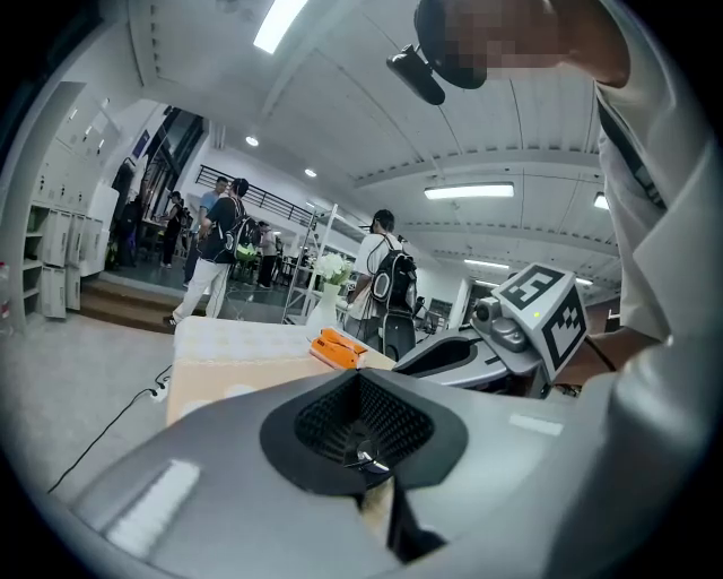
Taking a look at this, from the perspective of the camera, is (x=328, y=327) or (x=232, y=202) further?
(x=232, y=202)

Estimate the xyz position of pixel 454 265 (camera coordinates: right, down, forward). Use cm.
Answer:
(301.8, -68.2, 484.3)

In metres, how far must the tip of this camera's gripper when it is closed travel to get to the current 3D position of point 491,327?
0.124

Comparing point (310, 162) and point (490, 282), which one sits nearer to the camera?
point (310, 162)

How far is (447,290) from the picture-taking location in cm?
486.9

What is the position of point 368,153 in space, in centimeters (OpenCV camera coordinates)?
(17.0, -202.5, 217.7)

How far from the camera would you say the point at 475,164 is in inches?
59.40

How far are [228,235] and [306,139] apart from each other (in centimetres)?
201.0

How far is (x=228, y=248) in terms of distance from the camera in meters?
1.329

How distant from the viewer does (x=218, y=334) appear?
1.207 ft

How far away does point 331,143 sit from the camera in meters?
2.104

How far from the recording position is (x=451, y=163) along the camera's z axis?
1.710 meters

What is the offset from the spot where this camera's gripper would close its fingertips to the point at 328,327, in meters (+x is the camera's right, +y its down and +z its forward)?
(-0.100, 0.073, 0.410)

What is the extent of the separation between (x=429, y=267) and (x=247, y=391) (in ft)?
19.094

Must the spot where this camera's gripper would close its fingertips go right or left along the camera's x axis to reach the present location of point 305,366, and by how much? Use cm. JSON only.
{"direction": "left", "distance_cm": 13.5}

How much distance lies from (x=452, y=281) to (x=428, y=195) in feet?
11.209

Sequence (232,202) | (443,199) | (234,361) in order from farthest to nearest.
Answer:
(443,199) → (232,202) → (234,361)

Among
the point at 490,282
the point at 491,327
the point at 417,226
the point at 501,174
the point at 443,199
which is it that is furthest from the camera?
the point at 490,282

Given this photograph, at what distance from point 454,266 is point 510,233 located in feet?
7.201

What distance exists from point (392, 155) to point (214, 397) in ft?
9.615

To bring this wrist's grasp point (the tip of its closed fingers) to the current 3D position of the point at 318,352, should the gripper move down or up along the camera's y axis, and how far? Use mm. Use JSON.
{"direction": "down", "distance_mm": 124}

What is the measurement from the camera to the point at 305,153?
88.38 inches

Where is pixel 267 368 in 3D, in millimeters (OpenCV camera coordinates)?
(-197, 177, 324)

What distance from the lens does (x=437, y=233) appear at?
12.682ft

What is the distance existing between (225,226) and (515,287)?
1884mm

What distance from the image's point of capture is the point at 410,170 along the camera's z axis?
2130 mm

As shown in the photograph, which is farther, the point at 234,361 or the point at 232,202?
the point at 232,202
